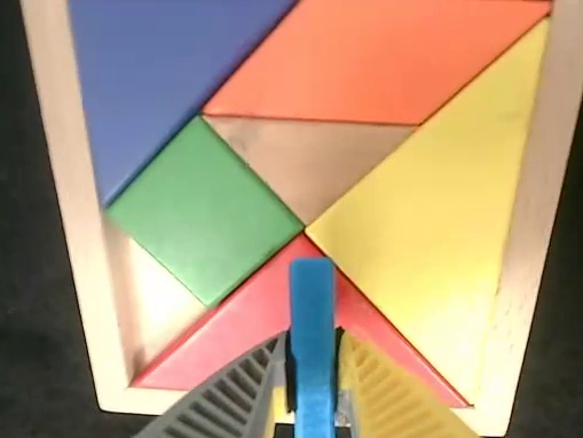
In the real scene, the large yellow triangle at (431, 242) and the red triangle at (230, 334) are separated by 6 cm, point to point.
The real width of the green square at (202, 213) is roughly 4 cm.
